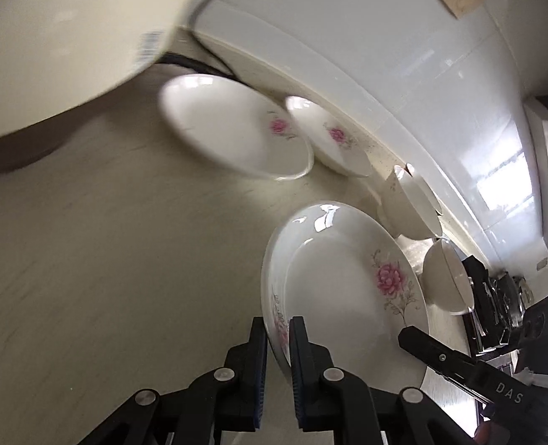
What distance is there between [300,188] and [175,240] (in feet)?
0.517

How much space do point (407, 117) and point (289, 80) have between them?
228mm

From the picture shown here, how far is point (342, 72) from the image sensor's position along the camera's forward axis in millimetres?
352

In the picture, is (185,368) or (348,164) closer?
(185,368)

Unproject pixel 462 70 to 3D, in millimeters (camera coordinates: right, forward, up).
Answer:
(330, 310, 289)

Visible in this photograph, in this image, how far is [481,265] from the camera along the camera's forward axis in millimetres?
437

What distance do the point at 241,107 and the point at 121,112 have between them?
13.5 centimetres

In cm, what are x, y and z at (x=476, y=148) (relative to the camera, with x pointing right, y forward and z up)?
(45.7, 44.1, 18.7)

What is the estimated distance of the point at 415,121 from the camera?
413 millimetres

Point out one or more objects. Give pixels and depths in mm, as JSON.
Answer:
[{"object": "wall tiles", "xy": [385, 52], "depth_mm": 315}, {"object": "worktop", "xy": [92, 262], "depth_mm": 124}]

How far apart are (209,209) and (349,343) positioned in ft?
0.468

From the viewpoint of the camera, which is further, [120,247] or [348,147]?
[348,147]

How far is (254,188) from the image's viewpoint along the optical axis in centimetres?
23.7

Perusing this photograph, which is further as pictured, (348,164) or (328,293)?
(348,164)

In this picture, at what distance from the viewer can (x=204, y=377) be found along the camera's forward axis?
6.8 cm

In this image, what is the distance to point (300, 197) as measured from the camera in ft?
0.893

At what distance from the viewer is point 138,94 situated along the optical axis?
0.222 meters

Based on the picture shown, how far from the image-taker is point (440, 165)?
1.612ft
